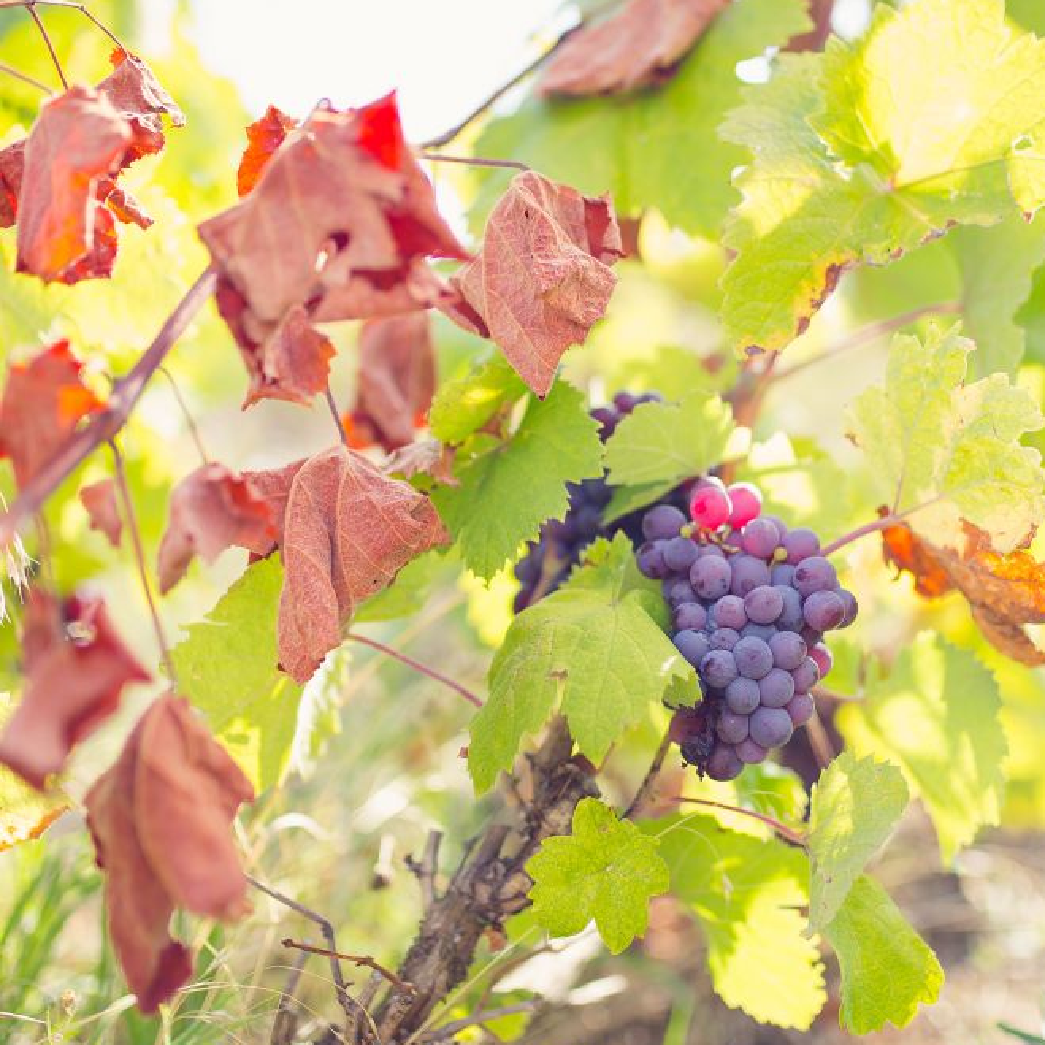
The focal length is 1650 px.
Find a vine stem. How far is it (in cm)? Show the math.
Position in the image: (416, 666)
Edges: (349, 633), (484, 701)
Span in pixels = sqrt((484 - 349)**2 + (701 - 633)**2) = 151 px
Actual span ~ 6.8 cm
Depth = focal length * actual span / span in pixels = 1650 * 6.8 / 151 = 74.3 cm
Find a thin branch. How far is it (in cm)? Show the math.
Position in the image: (141, 560)
Edges: (111, 440), (172, 682)
Span in pixels = sqrt((172 - 111)**2 + (682 - 440)**2) = 250 px
Actual span ~ 8.7 cm
Depth = focal length * actual span / span in pixels = 1650 * 8.7 / 250 = 57.4 cm
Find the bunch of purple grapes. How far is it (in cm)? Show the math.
Position in the image: (744, 619)
Edges: (722, 482), (763, 755)
Span in pixels = sqrt((763 - 722)**2 + (755 - 482)**2) = 276 px
Actual span ~ 11.5 cm
Depth = focal length * actual span / span in pixels = 1650 * 11.5 / 276 = 68.8 cm
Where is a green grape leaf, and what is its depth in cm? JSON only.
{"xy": [922, 151], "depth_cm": 73.3}
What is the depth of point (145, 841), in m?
0.549
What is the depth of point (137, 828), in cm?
55.4
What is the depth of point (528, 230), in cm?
66.5
